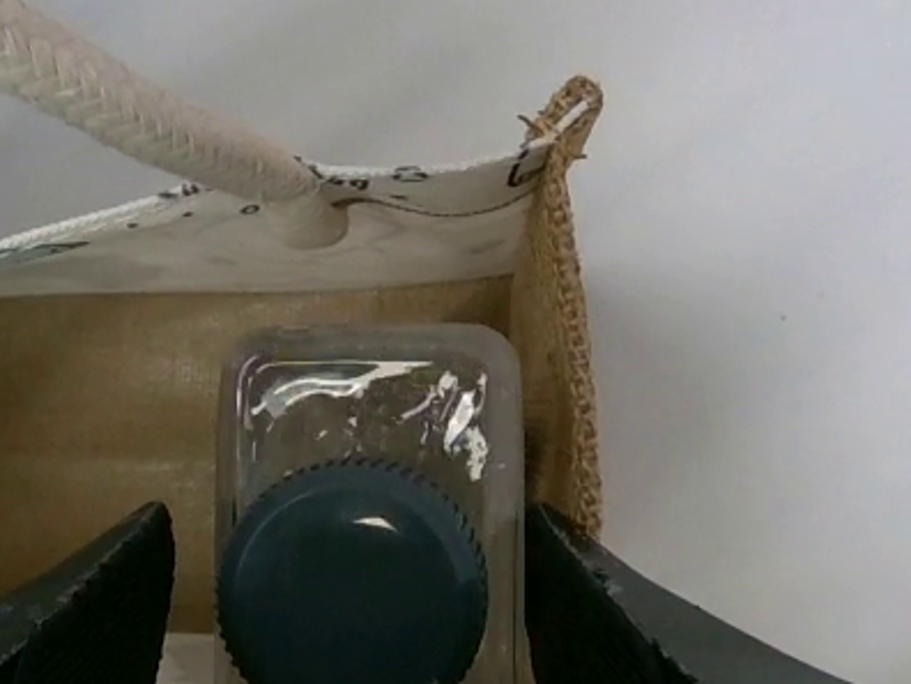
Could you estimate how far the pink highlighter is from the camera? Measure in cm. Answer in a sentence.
I don't see the pink highlighter anywhere in the frame.

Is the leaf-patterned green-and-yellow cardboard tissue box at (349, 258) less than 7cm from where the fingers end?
The camera can't see the leaf-patterned green-and-yellow cardboard tissue box from here.

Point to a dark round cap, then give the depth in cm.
(353, 597), 11.5cm

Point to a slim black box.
I don't see any slim black box in this image.

